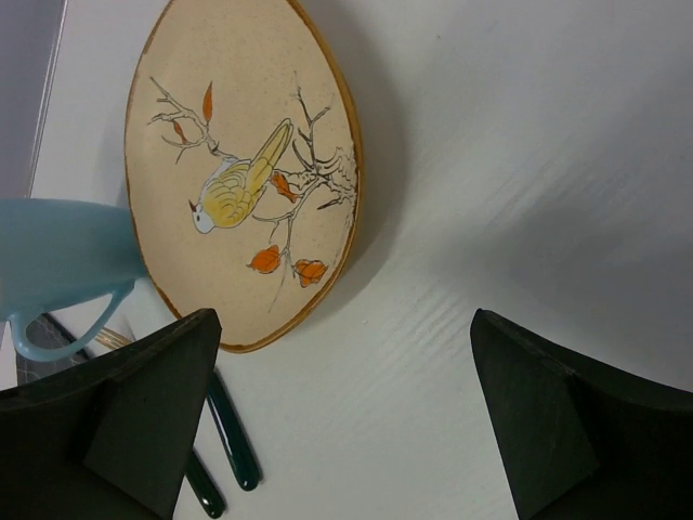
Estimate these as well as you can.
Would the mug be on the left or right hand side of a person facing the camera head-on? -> Right
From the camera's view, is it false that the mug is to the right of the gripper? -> Yes
